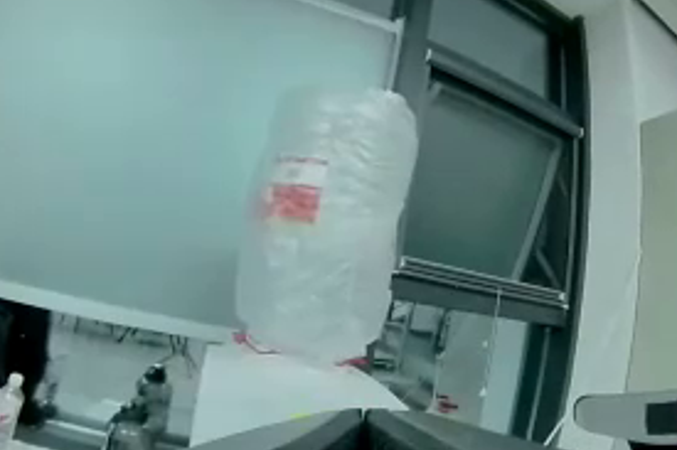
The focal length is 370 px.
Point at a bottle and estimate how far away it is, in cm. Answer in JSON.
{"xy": [326, 222], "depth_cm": 56.9}
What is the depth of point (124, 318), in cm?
101.0
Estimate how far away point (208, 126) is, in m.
1.16
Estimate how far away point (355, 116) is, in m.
0.60
